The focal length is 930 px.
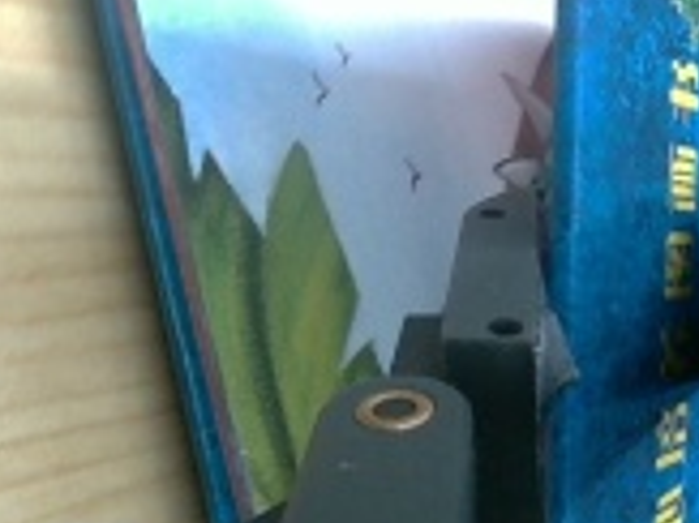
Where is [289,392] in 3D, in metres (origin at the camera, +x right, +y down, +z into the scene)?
(-0.008, 0.019, 0.141)

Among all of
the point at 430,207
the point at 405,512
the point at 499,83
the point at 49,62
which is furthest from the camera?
the point at 499,83

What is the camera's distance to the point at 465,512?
6.3cm

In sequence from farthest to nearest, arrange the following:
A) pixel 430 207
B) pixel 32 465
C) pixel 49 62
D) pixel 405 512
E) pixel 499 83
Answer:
pixel 499 83
pixel 430 207
pixel 49 62
pixel 32 465
pixel 405 512

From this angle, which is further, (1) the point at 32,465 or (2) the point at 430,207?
(2) the point at 430,207

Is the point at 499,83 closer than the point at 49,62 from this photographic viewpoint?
No

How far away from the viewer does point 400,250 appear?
170 mm

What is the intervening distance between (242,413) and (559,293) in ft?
0.204

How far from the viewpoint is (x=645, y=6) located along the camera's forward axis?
98 mm

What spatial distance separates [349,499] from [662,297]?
53 millimetres

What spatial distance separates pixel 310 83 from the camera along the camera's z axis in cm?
16.9

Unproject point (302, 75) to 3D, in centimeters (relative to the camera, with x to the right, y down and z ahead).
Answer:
(-0.7, -3.3, 16.8)

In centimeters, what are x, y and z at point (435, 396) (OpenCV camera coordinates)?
(0.7, 1.1, 7.5)

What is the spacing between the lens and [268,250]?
151 millimetres

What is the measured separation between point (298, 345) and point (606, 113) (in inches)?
2.75

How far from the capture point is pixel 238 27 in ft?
0.533

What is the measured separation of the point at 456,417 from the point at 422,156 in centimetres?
11.5

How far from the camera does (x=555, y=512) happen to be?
8.6cm

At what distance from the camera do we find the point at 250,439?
0.137m

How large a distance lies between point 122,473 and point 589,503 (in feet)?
0.211

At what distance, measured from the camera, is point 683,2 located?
0.353 ft

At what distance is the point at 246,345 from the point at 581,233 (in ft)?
0.215
